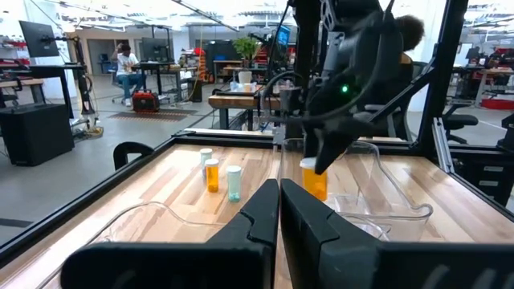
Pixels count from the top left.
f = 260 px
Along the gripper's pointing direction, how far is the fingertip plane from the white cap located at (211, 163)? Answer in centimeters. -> 36.4 centimetres
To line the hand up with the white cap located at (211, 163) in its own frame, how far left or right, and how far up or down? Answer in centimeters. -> 10.2 centimetres left / 14.6 centimetres down
